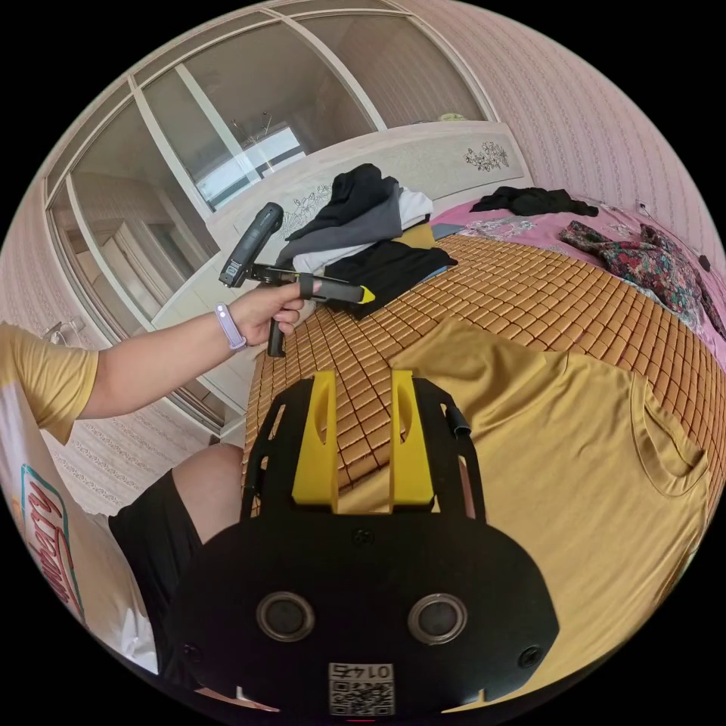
- Let me know how far beyond the spot at pixel x=280, y=454 the spot at pixel x=313, y=217 sits along the viewing direction. Roughly is fine. Reply in plain English.
- The gap is 0.62 m.
- Let me know how far beyond the spot at pixel x=369, y=405 the spot at pixel x=265, y=384 sits along the viewing direction. Roughly is fine. Reply in plain English.
- The gap is 0.18 m.
- Let me know how far beyond the spot at pixel x=363, y=457 the spot at pixel x=382, y=385 sits along the viewing direction. Roughly is fine. Reply in plain English.
- The gap is 0.06 m.
- how far away is the spot at pixel x=226, y=349 from the camera in this shot
Roughly is fine. Reply in plain English.
- It's 0.25 m away.
